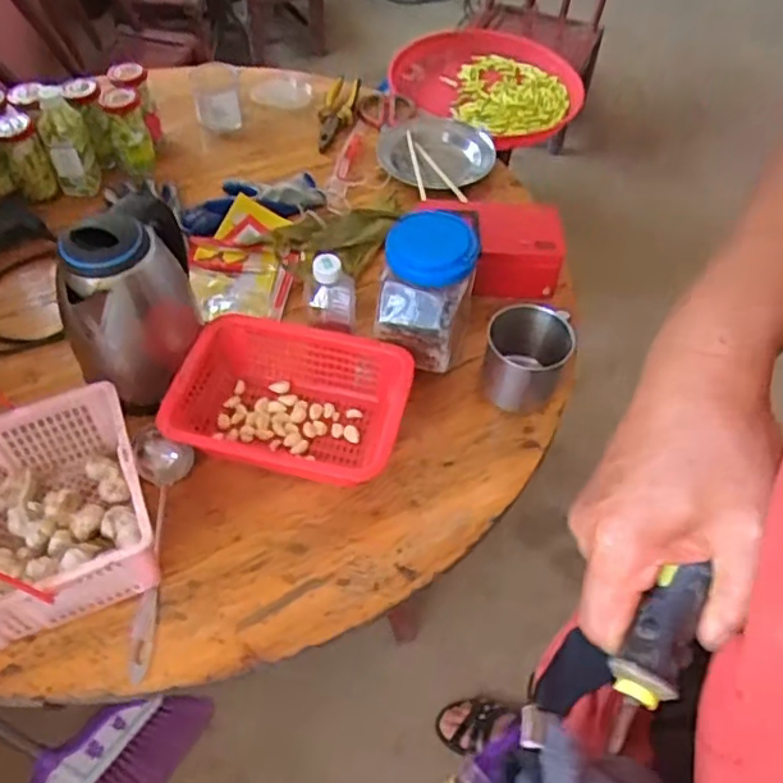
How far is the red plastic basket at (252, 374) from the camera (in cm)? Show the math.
Edge pixels: (176, 372), (400, 423)
Actual size ≈ 26.6 cm
Size in pixels = sqrt((400 - 176)^2 + (423 - 372)^2) = 230 px
Focal length ≈ 710 px
Distance from the camera = focal length * actual size / size in pixels = 710 * 26.6 / 230 = 82.1 cm
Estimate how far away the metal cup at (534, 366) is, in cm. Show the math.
Edge pixels: (528, 303), (528, 413)
Actual size ≈ 13.4 cm
Size in pixels = 413 - 303 = 110 px
Distance from the camera = focal length * actual size / size in pixels = 710 * 13.4 / 110 = 86.5 cm
